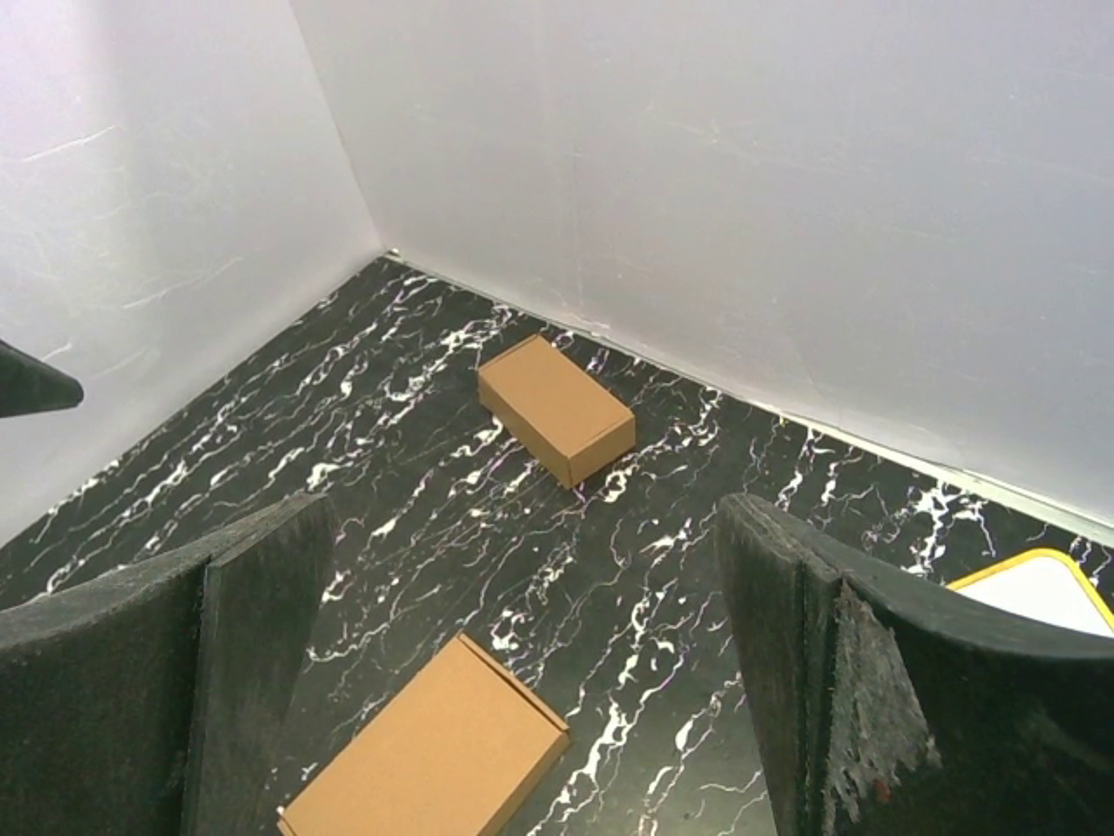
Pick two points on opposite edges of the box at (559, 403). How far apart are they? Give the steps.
Physical size ≈ 10.7 cm
Edges: (522, 442), (588, 374)
Apparent size = √((588 - 522)² + (442 - 374)²) = 95 px
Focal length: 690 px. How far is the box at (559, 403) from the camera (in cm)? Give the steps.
Distance from the camera = focal length × physical size / apparent size = 690 × 10.7 / 95 = 77.7 cm
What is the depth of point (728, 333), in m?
0.784
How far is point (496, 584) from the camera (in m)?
0.682
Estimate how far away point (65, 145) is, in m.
0.723
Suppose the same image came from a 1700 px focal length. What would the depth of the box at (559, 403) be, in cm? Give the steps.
Distance from the camera = focal length × physical size / apparent size = 1700 × 10.7 / 95 = 191.5 cm
